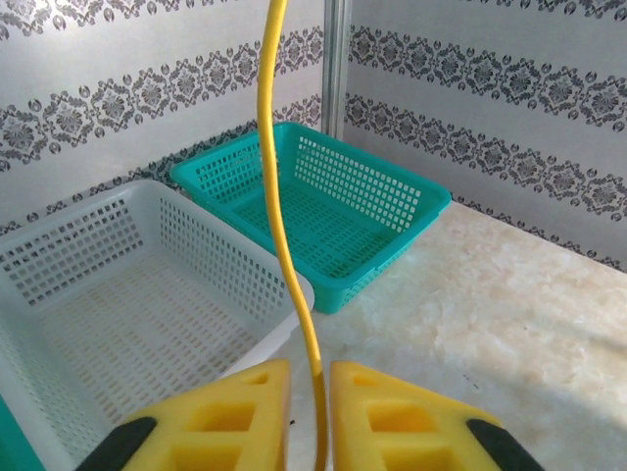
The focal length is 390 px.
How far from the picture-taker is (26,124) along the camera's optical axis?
1.491ft

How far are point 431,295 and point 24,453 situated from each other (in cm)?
46.6

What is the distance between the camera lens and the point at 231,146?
645mm

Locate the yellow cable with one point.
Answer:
(273, 196)

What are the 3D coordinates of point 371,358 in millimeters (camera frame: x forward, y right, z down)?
(461, 78, 143)

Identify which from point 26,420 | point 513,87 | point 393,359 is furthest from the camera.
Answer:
point 513,87

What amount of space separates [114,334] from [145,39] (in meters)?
0.388

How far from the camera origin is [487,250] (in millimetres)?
607

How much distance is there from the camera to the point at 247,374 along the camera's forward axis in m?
0.082

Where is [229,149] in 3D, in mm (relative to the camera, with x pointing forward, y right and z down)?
(644, -129, -149)

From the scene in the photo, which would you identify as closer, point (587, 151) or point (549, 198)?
point (587, 151)

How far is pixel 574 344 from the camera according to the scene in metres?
0.477

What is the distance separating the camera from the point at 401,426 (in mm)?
73

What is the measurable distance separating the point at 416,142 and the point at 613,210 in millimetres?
350

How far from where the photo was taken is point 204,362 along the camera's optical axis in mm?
447

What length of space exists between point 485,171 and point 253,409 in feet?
2.444

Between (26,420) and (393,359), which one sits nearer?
(26,420)

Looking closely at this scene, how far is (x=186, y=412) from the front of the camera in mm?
67
